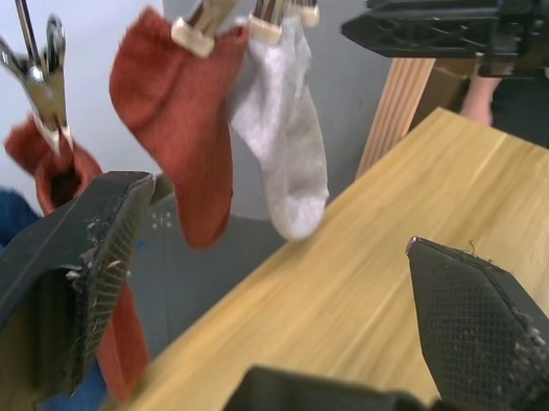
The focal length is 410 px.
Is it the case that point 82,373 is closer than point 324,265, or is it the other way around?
point 82,373

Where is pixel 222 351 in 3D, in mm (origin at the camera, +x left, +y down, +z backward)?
(38, 107, -300)

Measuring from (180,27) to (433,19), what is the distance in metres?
0.12

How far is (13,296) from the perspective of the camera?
57 millimetres

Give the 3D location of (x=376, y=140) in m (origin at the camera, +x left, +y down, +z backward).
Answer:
(-0.138, -0.089, -0.560)

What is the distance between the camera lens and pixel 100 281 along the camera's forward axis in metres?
0.07

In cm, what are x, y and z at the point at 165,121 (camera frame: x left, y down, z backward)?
(5.9, -4.5, -21.7)

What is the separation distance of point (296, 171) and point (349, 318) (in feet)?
0.39

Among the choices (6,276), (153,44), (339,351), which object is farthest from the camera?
(339,351)

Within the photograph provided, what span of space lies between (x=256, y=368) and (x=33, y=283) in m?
0.04

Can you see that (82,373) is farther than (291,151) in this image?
No

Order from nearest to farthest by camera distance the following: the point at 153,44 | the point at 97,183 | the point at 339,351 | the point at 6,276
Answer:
1. the point at 6,276
2. the point at 97,183
3. the point at 153,44
4. the point at 339,351

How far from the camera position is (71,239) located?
6.7 centimetres

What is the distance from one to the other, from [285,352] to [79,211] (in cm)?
25.2

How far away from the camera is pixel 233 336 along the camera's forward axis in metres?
0.31

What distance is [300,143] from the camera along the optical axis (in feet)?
0.90

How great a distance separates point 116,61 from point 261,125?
3.33 inches

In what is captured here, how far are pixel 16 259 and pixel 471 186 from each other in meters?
0.42

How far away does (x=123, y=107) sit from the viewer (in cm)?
21.0

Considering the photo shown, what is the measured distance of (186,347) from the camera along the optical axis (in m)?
0.30

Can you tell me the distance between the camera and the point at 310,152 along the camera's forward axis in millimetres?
287

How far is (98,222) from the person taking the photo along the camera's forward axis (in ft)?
0.23
